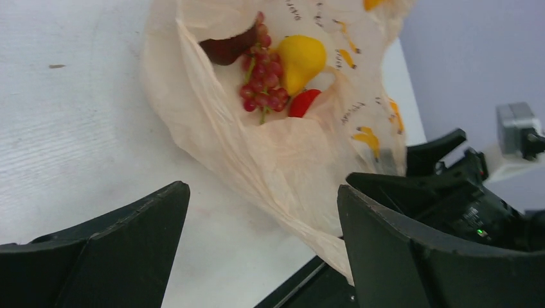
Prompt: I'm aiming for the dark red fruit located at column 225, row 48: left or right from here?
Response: left

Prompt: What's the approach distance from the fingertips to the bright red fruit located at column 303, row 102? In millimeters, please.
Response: ~225 millimeters

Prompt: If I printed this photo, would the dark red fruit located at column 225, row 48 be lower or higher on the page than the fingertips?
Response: higher

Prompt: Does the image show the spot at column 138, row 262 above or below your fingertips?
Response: below

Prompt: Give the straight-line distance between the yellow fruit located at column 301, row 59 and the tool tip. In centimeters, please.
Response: ~25.4 centimeters

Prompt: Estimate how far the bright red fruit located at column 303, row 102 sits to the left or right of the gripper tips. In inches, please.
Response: right 1.9 inches

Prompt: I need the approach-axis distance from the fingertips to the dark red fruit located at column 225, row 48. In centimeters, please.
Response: ~22.6 centimeters

